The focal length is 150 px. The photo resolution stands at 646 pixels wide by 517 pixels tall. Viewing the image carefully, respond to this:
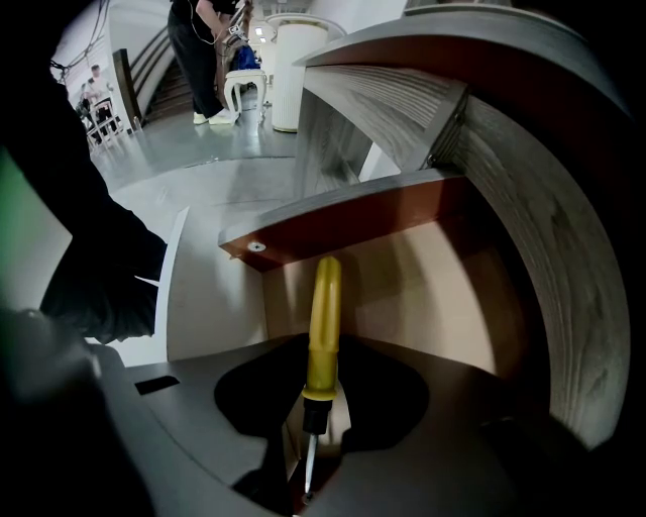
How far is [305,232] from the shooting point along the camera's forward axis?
0.316 ft

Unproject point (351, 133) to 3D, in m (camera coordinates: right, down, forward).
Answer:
(0.118, -0.531, 0.528)

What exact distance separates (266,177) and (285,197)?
164 millimetres

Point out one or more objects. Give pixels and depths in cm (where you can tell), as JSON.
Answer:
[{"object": "yellow-handled screwdriver", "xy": [323, 312], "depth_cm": 10.0}, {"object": "open drawer", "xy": [435, 284]}]

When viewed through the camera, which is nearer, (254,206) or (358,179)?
(358,179)

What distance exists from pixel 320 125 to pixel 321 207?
632 mm

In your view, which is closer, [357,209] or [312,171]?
[357,209]

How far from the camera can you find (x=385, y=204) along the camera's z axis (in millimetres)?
86

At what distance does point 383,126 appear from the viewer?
104 millimetres

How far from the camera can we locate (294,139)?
77.0 cm

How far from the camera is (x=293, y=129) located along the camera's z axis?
2.643 ft

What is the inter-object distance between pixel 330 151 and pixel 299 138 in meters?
0.149

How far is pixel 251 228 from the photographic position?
0.277 feet

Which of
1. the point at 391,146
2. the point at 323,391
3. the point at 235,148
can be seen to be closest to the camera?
the point at 323,391

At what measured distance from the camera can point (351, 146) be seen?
583 millimetres

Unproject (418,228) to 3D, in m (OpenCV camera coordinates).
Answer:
(0.081, -0.026, 0.116)

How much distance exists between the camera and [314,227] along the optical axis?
0.094 metres

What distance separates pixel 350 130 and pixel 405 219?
2.138 ft
